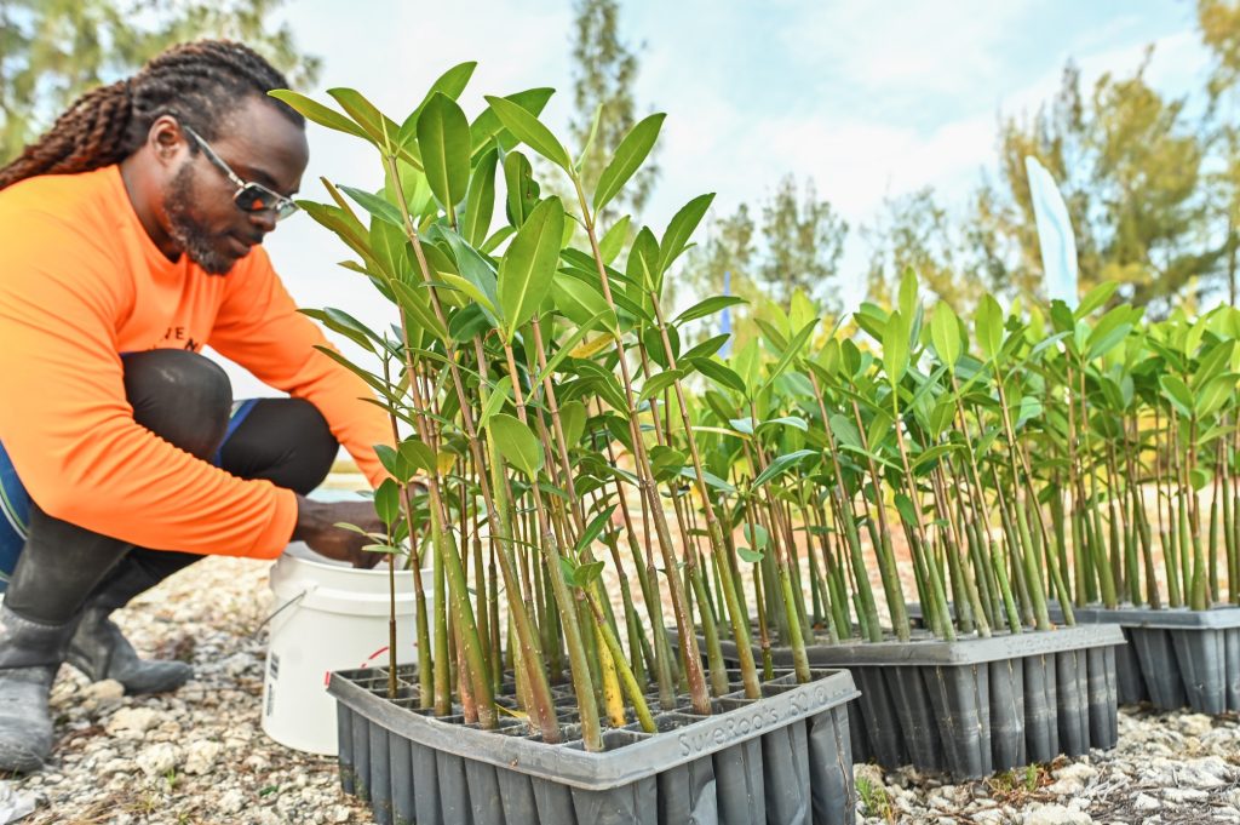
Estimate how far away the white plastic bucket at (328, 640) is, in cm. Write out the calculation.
Edges: (303, 545), (303, 753)
Real size ≈ 31.6 cm
Size in the image = 753 - 545 = 208 px
Focal length ≈ 890 px
Depth = focal length × real size / size in the image = 890 × 31.6 / 208 = 135.2 cm
